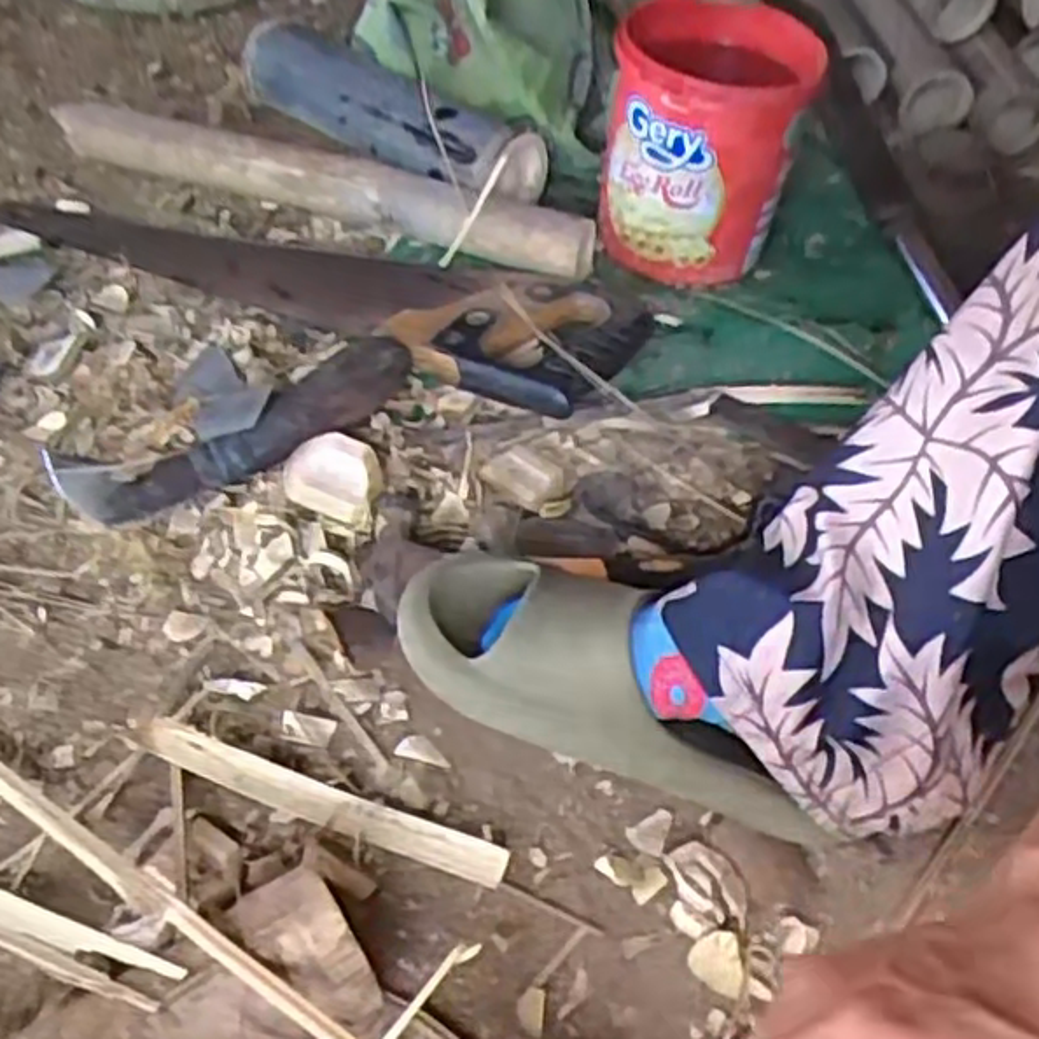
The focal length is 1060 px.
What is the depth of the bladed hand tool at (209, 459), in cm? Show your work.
Opposite edges: (62, 497), (412, 369)
Physical size across the view ~ 22.6 cm
Size in the image = sqrt((412 - 62)**2 + (497 - 369)**2) = 373 px
Distance from the camera = focal length * physical size / size in the image = 1060 * 22.6 / 373 = 64.2 cm
